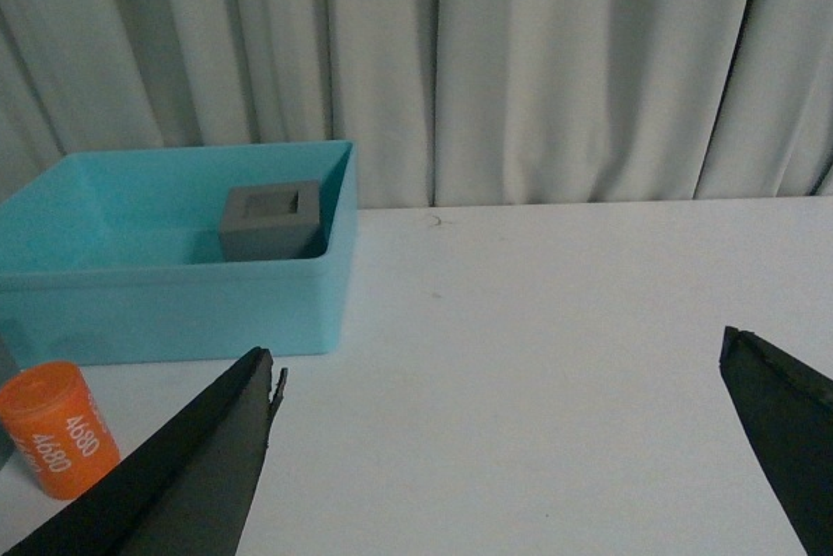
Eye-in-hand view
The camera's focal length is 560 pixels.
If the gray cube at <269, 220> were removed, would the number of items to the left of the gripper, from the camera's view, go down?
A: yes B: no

A

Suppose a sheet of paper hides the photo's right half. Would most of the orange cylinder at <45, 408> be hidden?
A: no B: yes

A

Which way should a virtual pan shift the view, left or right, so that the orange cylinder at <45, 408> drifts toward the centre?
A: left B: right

A

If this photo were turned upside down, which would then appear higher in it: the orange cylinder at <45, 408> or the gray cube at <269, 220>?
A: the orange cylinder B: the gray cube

A

